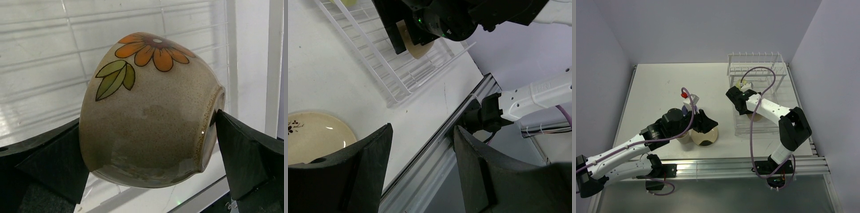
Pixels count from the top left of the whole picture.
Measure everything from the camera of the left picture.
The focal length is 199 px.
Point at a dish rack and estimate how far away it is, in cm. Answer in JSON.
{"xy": [126, 16], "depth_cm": 21.6}
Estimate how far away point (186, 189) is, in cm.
33.7
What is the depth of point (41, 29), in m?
0.179
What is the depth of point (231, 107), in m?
0.345
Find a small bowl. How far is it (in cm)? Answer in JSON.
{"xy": [151, 97], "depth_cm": 10.3}
